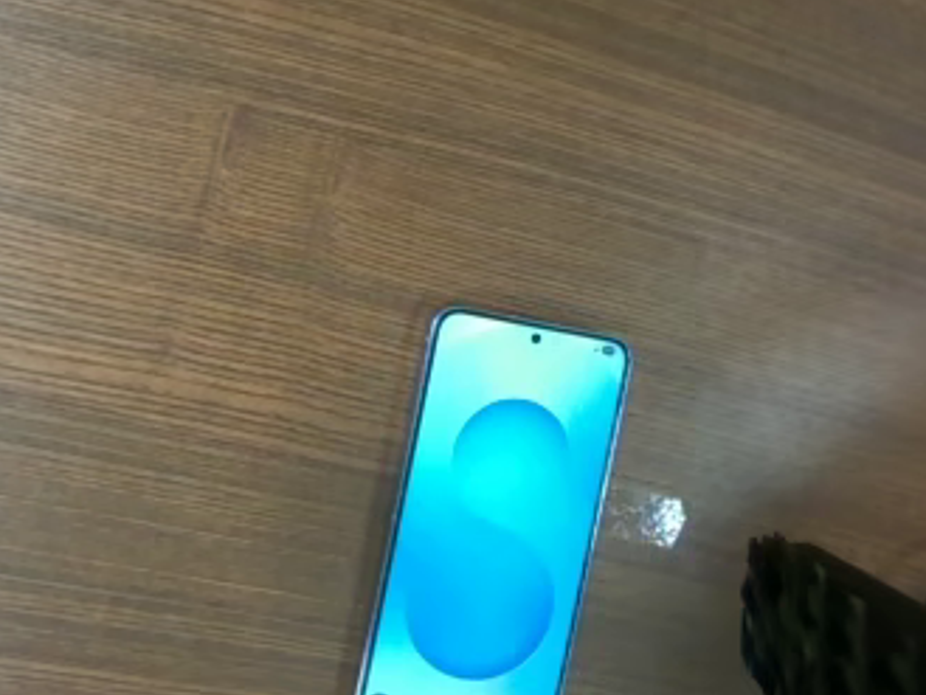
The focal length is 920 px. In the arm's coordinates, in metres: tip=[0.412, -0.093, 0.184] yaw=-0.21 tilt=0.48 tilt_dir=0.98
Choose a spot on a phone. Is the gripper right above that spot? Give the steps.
Phone: at (524, 381)
Going straight down, the gripper lands at: (214, 355)
Error right in the image ≈ 0.100 m
Error up in the image ≈ -0.008 m
Image right, in the arm's axes = (cos(yaw), sin(yaw)) = (cos(-0.21), sin(-0.21)) = (0.978, -0.208)
Image up, in the arm's axes = (-sin(yaw), cos(yaw)) = (0.208, 0.978)
Move = error right · image right + error up · image up = 0.100 · (0.978, -0.208) + (-0.008) · (0.208, 0.978) = (0.096, -0.029) m
Target = tip + move = (0.412, -0.093) + (0.096, -0.029) = (0.508, -0.122) m
Distance to move = √(0.096² + (-0.029)²) = 0.100 m
Lined up (within 0.02 m)? 0.100 ≥ 0.02, so no
